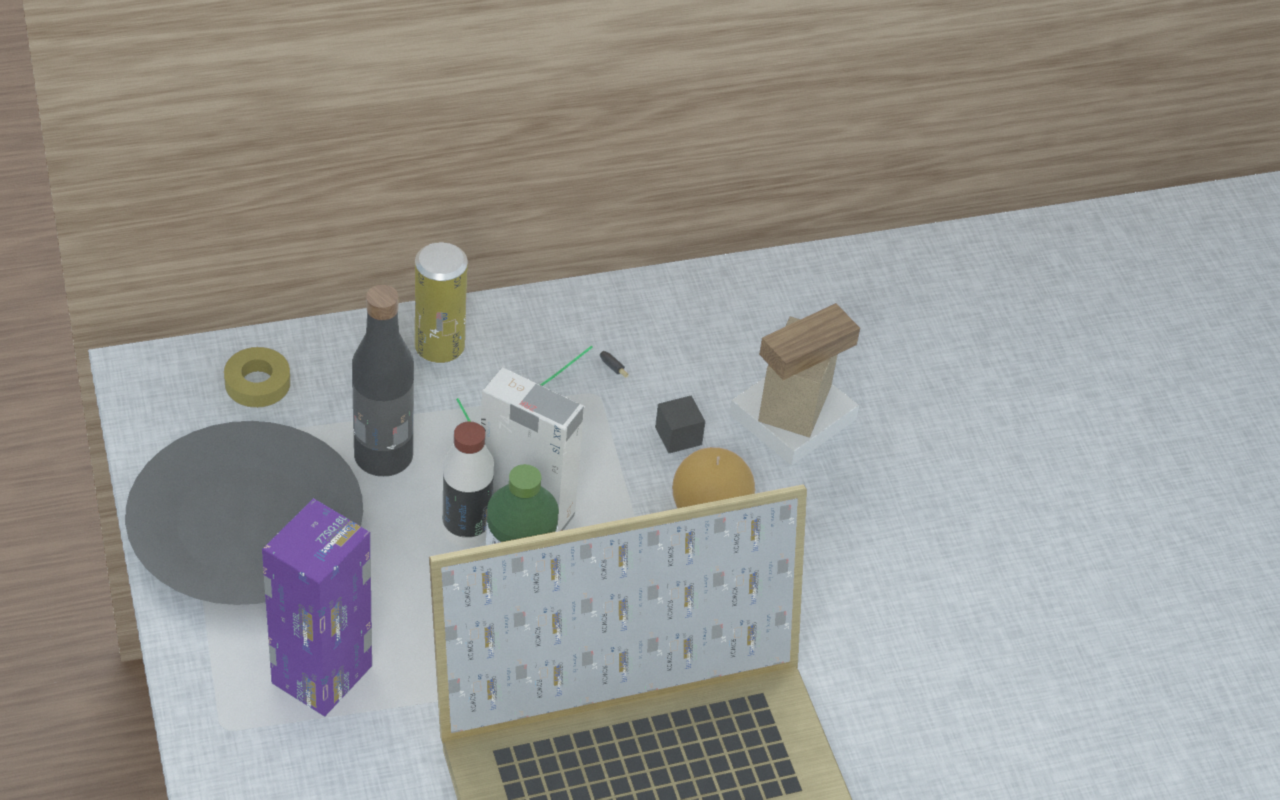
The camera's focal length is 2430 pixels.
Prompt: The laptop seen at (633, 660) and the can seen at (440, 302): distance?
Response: Approx. 46 centimetres.

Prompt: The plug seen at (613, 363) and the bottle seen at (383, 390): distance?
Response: Approx. 30 centimetres.

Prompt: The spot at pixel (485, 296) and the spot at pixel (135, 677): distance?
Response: Approx. 96 centimetres.

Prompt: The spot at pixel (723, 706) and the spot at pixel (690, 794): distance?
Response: Approx. 10 centimetres.

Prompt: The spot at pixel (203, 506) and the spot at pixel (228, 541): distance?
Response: Approx. 5 centimetres.

